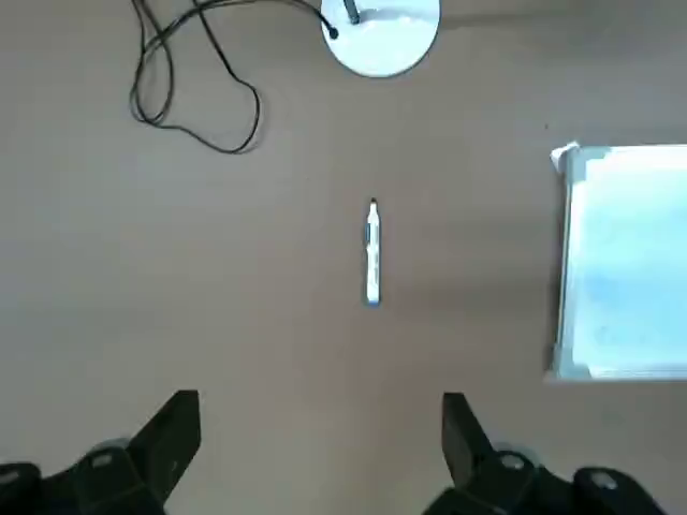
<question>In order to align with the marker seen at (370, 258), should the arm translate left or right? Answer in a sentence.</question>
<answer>Compared with the jaws, the marker seen at (370, 258) is off to the right.</answer>
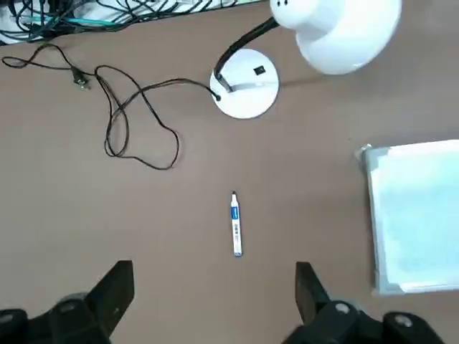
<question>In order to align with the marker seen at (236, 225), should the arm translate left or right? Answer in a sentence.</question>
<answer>Compared with the jaws, the marker seen at (236, 225) is off to the right.</answer>
